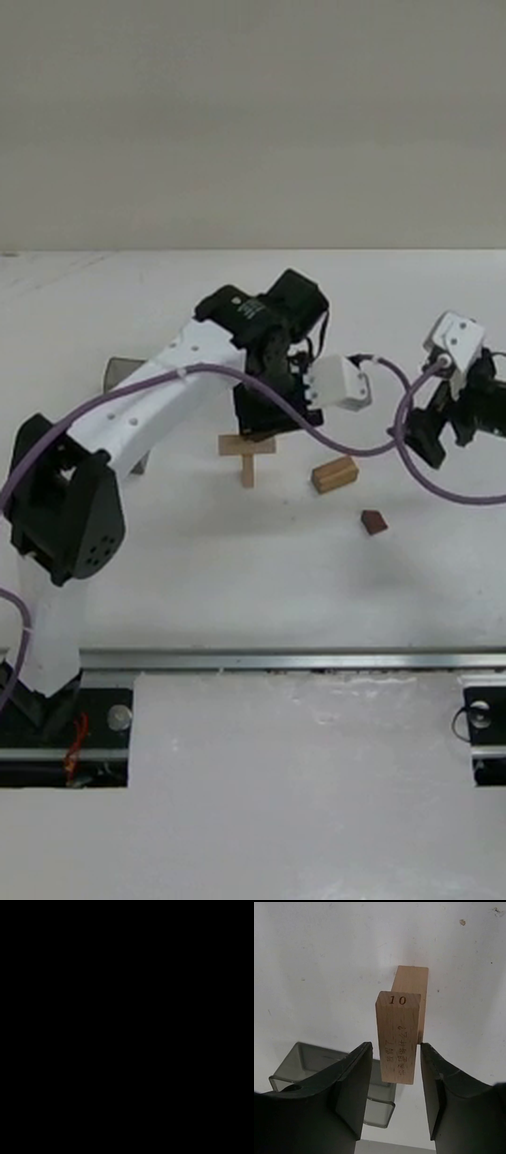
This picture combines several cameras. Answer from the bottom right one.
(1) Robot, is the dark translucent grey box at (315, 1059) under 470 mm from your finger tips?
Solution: Yep
